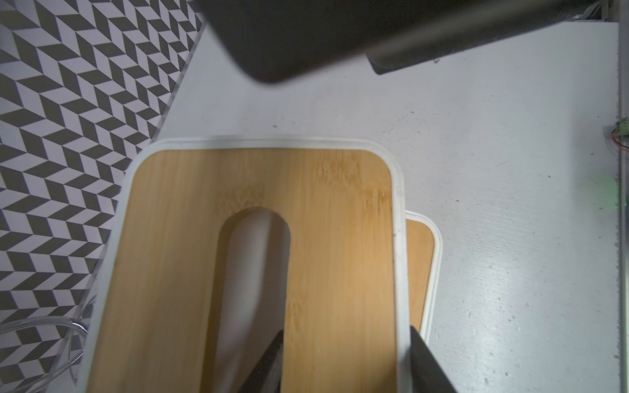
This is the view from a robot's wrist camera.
I need to know: is the spot at pixel 338,326 nearer the camera than the spot at pixel 506,295 is?
=> Yes
Please report the distance between the lens and the spot at pixel 85,28. Tell me briefly.
=> Around 323 millimeters.
How far does the camera sit from the spot at pixel 253,200? Answer in a sentence.
=> I'd estimate 97 millimeters.
Is the spot at pixel 199,95 nearer the camera than the spot at pixel 563,111, or is it the reverse? Answer in a sentence.
=> The spot at pixel 563,111 is the nearer one.
Work out how far the spot at pixel 338,178 is from the camera's viewpoint. Answer in a sentence.
=> I'd estimate 97 millimeters.
